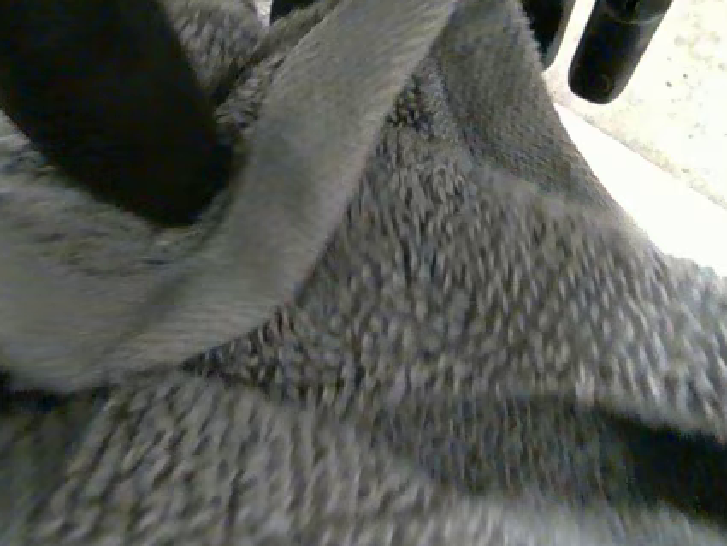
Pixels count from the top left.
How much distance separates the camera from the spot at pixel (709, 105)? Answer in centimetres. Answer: ~49.9 cm
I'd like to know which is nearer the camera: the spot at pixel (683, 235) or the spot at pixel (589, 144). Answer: The spot at pixel (683, 235)
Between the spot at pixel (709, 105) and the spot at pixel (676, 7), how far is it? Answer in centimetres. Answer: ~7.6 cm
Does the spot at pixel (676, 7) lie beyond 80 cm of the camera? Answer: Nope
